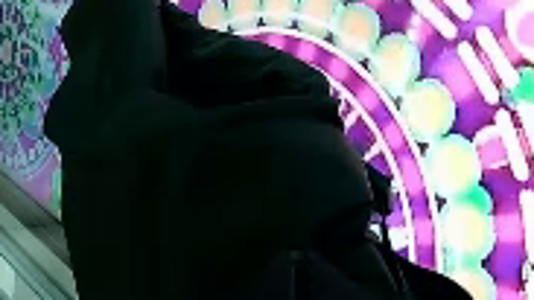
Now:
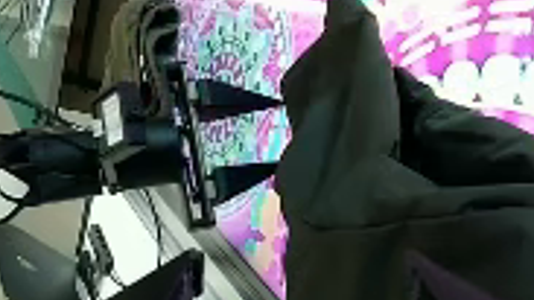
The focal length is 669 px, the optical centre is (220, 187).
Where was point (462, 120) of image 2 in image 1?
[224, 46]
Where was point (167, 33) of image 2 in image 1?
out of view
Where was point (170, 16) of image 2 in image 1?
out of view
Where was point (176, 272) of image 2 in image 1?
on the gripper
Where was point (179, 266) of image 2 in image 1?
on the gripper
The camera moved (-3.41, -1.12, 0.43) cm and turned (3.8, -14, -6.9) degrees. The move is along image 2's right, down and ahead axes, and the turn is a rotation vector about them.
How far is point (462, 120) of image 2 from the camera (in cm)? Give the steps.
Same point in image 1: (224, 46)
Lens distortion: small
With the camera's turn undone = (224, 46) rotated by (-3.8, 14, 6.9) degrees = (405, 99)
Parallax in x = 405 - 462 = -57 px
Pixels from centre = 405 - 220 = 185 px
Depth = (focal length * move right - pixels from centre * move ahead) / parallax = (669 * (-3.41) - 185 * 0.43) / (-57) = (-2281.29 - 79.55) / (-57) = -2360.84 / (-57) = 41.4 cm
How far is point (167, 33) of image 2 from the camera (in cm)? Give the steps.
Same point in image 1: out of view, so can't triangulate
Depth ≈ 89.2 cm
